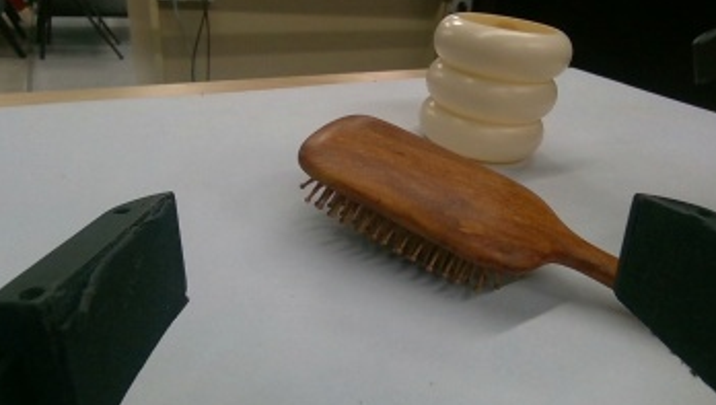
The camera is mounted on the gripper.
**The brush at (431, 202) or pixel (443, 391): which one is farther away from the camera? Reply in plain English.**
From the camera's viewpoint, the farther of the brush at (431, 202) and pixel (443, 391) is the brush at (431, 202).

**How much distance separates the camera from pixel (346, 60) (centimetres)? Reply in plain English.**
The distance from the camera to pixel (346, 60) is 176.0 cm.

**Report the depth value at pixel (223, 46). Report lengths in centimetres. Reply in plain English.**
Looking through the camera, pixel (223, 46) is about 153.2 cm away.

**If you measured straight from pixel (443, 391) to the brush at (431, 202) with a ruler, what would you get (centimetres)? Reply in plain English.**
The direct distance between pixel (443, 391) and the brush at (431, 202) works out to 8.3 cm.

**Tell me: pixel (163, 128) or pixel (669, 360), which is nearer the camera? Reply in plain English.**
Comparing pixel (163, 128) with pixel (669, 360), the nearer to the camera is pixel (669, 360).

**Work out how far pixel (287, 114) is from the camera's viewpoint. Report lengths in centimetres. Reply in plain English.**
Along the camera's viewing axis, pixel (287, 114) is 41.2 cm out.

